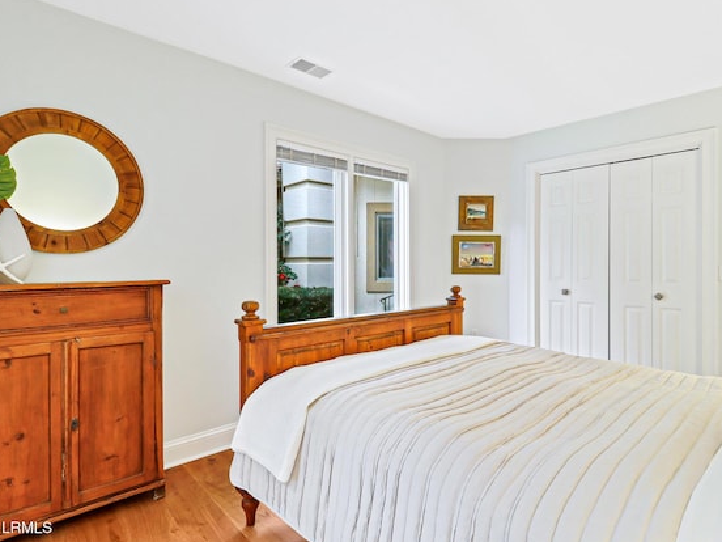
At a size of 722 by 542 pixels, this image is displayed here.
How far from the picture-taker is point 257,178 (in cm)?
291

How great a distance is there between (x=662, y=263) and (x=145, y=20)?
13.4ft

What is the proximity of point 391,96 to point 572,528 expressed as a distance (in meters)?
3.08

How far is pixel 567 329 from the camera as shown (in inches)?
154

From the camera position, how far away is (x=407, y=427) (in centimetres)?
129

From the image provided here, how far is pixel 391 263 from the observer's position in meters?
4.05

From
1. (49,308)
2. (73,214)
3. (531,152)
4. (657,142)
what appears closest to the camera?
(49,308)

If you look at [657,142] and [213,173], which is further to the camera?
[657,142]

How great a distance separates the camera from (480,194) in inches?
170

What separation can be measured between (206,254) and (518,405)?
6.84ft

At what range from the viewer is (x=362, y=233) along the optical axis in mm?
3811

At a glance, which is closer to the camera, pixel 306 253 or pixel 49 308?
pixel 49 308

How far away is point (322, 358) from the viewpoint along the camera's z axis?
2.10 meters

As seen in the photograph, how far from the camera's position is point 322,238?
3.46 meters

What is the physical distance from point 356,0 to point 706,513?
7.76 feet

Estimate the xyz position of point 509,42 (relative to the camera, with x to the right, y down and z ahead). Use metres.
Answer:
(0.90, -1.38, 2.42)

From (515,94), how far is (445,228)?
154 centimetres

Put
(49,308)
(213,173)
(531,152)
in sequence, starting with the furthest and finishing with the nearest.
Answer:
(531,152)
(213,173)
(49,308)

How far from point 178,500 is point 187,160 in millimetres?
1972

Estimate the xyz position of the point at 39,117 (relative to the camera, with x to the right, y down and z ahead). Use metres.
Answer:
(-1.64, -0.79, 2.09)

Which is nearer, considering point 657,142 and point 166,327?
point 166,327

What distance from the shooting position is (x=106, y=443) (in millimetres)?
1949

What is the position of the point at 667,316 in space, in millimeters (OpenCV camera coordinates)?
(2552, 376, 3300)
